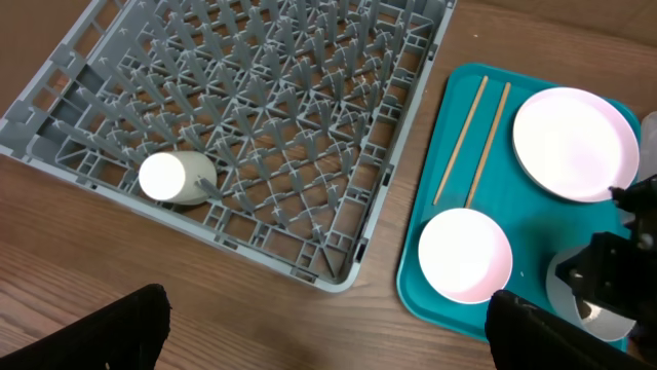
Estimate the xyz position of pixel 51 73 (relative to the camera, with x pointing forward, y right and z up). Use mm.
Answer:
(449, -378, 153)

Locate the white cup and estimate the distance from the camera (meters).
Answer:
(176,178), 0.391 meters

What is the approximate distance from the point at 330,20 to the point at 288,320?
46.2cm

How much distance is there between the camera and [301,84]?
0.535m

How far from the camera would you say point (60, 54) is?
1.481 ft

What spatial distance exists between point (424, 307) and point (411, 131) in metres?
0.264

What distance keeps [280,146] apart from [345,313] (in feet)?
0.833

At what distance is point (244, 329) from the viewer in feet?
1.460

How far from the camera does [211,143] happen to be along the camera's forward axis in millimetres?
502

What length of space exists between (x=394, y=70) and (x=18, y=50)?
62.9 cm

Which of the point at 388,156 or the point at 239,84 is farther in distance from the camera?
the point at 239,84

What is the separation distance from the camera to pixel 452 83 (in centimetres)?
54.4

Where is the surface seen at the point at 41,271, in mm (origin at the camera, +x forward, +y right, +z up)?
(464, -405, -120)

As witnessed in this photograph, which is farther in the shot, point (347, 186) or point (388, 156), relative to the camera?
point (347, 186)

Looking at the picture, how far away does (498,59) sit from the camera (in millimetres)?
569

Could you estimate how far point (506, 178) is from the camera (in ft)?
1.647

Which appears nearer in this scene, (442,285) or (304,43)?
(442,285)

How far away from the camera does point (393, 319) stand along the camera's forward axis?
449 mm
